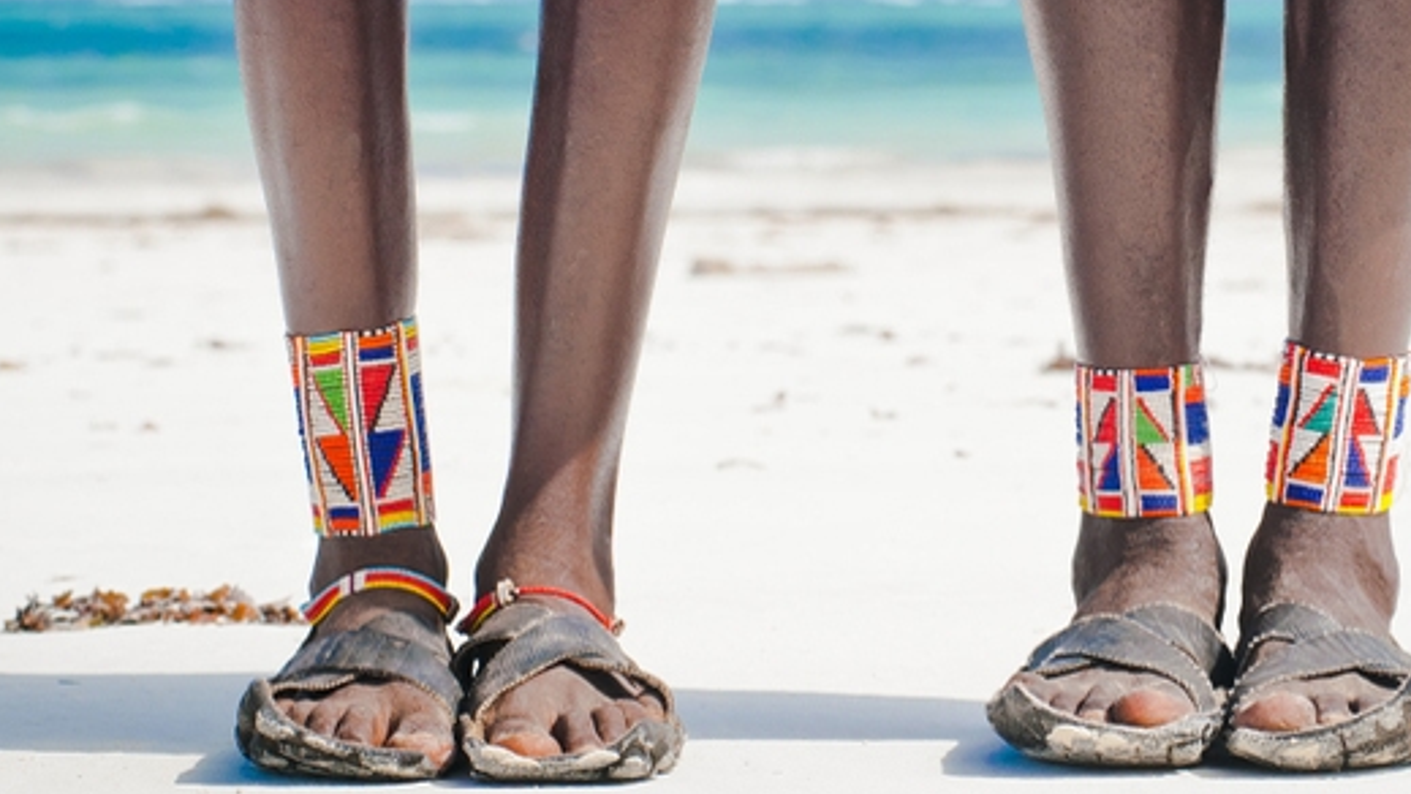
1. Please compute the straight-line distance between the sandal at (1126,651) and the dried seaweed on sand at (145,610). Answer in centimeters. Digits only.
62.4
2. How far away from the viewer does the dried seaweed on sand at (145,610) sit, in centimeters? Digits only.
186.4
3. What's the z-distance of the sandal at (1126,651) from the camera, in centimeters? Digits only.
154.2
